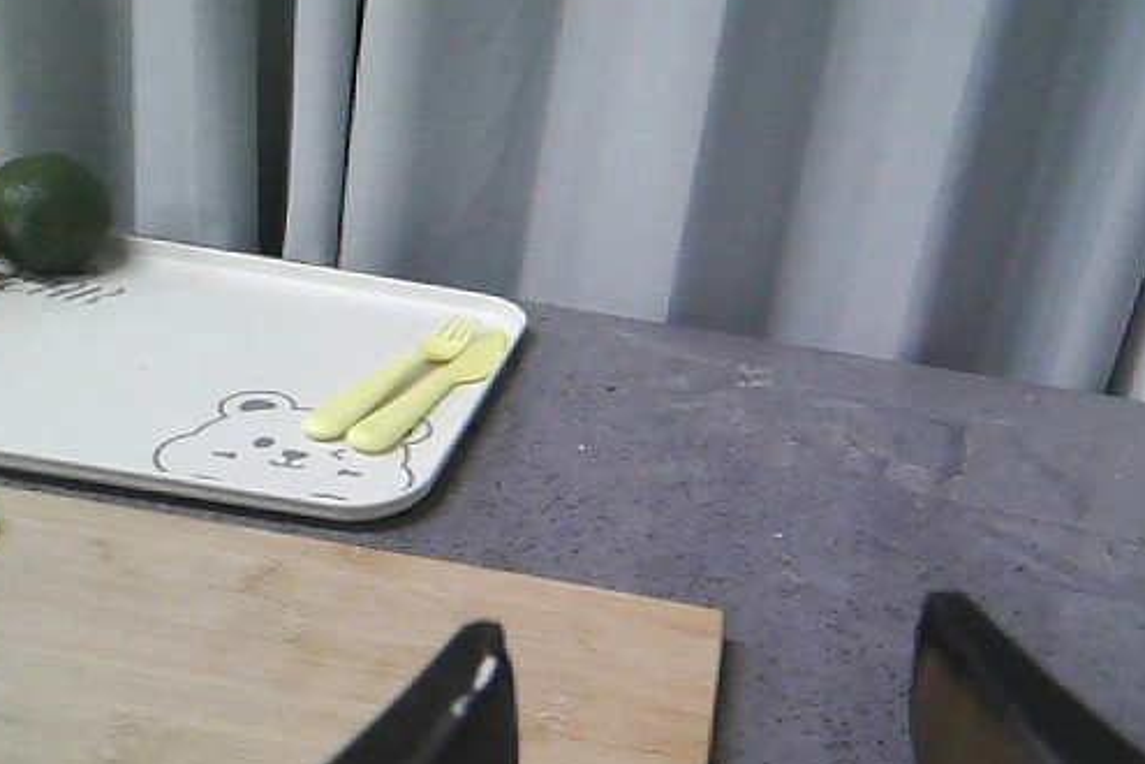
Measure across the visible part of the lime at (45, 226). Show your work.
Actual size ≈ 6.9 cm
Endpoints: (45, 153), (45, 274)
Apparent size = 274 − 153 = 121 px
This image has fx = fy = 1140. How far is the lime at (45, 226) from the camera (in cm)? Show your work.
Distance from the camera = focal length × actual size ÷ apparent size = 1140 × 6.9 ÷ 121 = 65.0 cm
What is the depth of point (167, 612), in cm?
40.2
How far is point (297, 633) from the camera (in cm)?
40.2
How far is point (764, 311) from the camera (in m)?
0.79
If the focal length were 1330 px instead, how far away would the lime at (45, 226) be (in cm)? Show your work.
Distance from the camera = focal length × actual size ÷ apparent size = 1330 × 6.9 ÷ 121 = 75.8 cm
